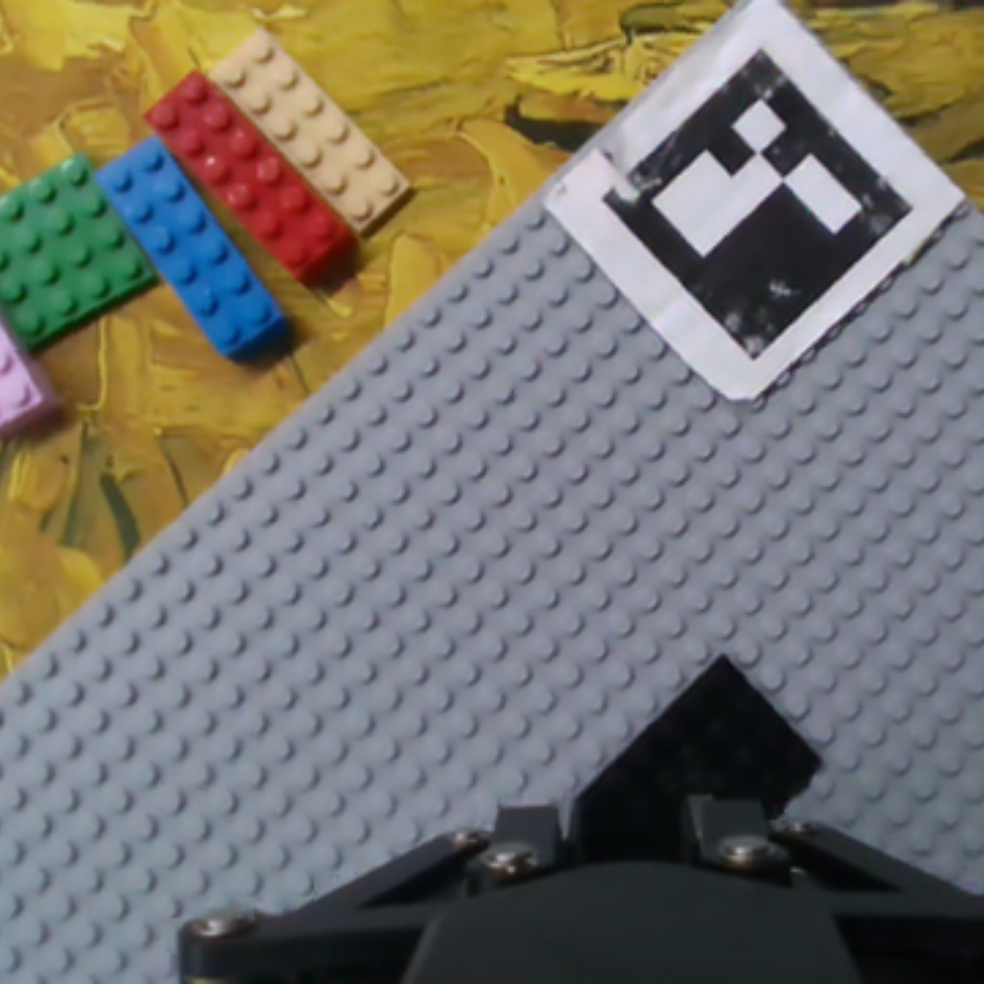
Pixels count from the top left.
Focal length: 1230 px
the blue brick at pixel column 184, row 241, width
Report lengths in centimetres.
about 1.6 cm
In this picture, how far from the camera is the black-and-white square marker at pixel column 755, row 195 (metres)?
about 0.281 m
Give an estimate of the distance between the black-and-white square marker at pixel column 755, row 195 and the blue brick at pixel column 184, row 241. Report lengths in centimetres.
about 12.6 cm
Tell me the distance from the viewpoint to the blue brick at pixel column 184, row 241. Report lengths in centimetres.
about 26.8 cm
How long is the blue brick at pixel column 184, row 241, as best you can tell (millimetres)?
about 51 mm
